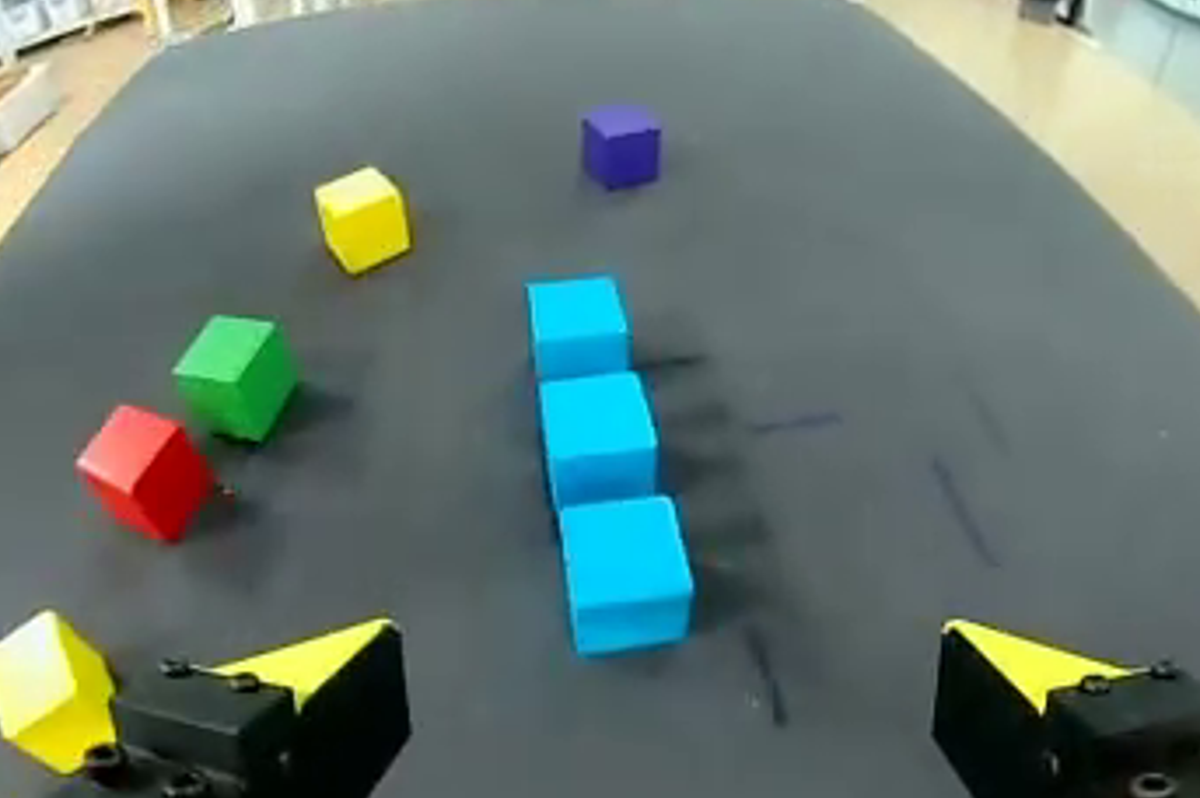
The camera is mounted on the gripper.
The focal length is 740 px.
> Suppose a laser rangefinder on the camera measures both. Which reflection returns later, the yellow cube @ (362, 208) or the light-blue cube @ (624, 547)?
the yellow cube
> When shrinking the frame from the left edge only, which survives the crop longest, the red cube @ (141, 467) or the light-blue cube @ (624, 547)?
the light-blue cube
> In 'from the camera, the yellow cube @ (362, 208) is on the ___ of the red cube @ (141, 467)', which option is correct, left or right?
right
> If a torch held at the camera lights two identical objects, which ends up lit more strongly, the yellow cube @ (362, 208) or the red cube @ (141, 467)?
the red cube
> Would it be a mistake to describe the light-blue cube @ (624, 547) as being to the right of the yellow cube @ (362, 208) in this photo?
no
